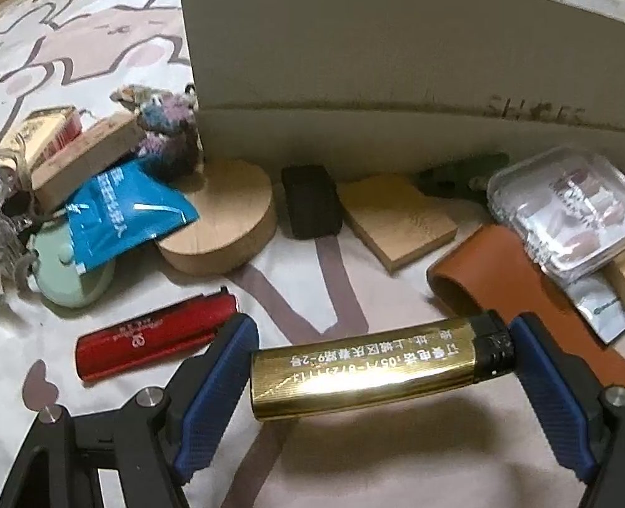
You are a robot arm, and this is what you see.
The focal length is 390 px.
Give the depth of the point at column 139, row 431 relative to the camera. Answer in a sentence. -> Relative to the camera, the point at column 139, row 431 sits at a depth of 69 mm.
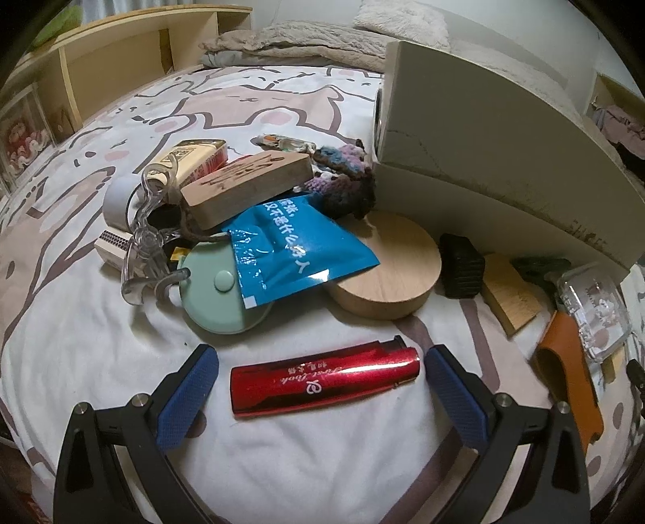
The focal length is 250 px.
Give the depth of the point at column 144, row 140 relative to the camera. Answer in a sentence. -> Relative to the camera, the point at column 144, row 140 sits at a depth of 243 mm.
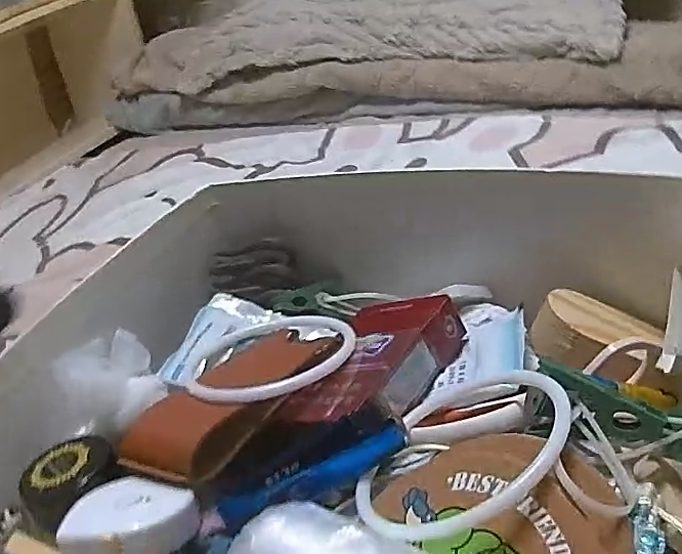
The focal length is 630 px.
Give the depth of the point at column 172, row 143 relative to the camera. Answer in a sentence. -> Relative to the camera, the point at column 172, row 143 sits at a depth of 944 mm.
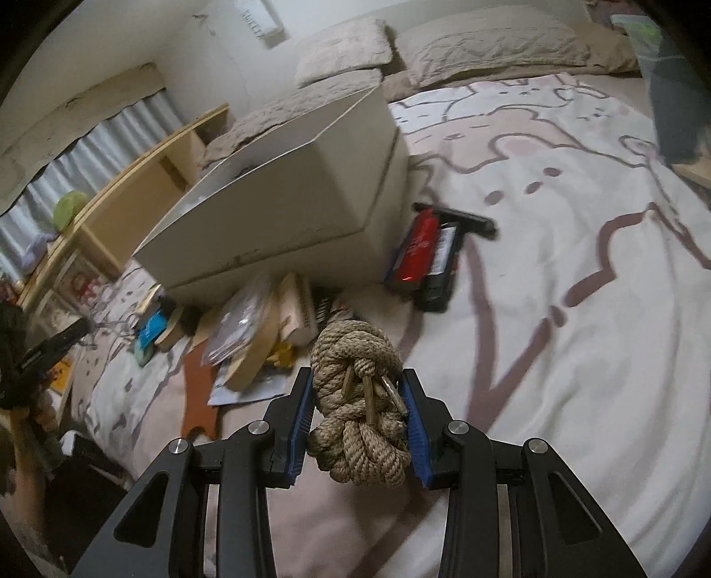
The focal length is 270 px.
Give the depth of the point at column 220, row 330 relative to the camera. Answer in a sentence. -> Relative to the camera, the point at column 220, row 330 sits at a depth of 218 mm.
